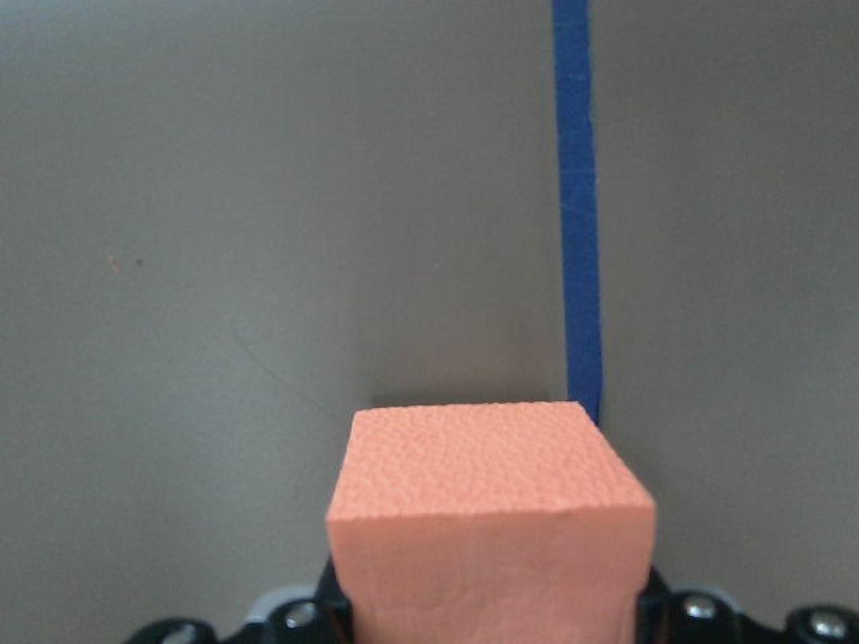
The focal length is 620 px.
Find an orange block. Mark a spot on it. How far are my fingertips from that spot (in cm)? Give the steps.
Where the fingertips would meet: pixel (478, 546), depth ≈ 16.0 cm
Orange block: pixel (490, 523), depth ≈ 11.8 cm
Forward = object depth - fingertip depth = 11.8 - 16.0 = -4.2 cm
Right of the fingertips ≈ -0.1 cm
Down from the fingertips ≈ -1.9 cm
Distance = sqrt(forward^2 + right^2 + down^2) = sqrt((-4.2)^2 + (-0.1)^2 + (-1.9)^2) = 4.6 cm
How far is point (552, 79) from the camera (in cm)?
16.9
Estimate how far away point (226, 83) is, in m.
0.169
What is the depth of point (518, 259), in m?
0.176
